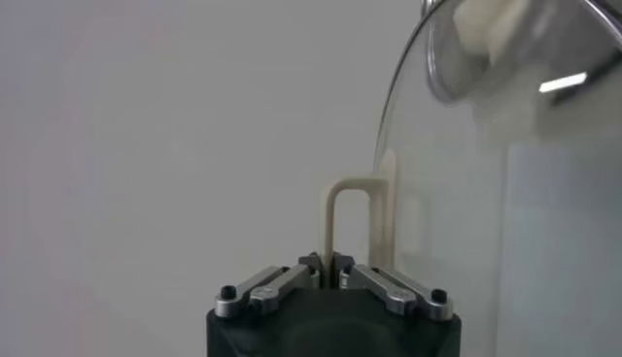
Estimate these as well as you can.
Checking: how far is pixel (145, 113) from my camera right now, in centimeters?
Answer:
roughly 61.9 centimeters
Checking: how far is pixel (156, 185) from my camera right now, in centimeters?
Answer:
roughly 62.1 centimeters
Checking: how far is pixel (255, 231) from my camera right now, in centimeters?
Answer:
roughly 60.5 centimeters
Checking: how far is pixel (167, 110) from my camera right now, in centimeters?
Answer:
roughly 61.5 centimeters
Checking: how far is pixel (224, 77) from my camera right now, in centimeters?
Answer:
roughly 60.4 centimeters
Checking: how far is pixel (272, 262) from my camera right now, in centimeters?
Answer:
roughly 60.3 centimeters
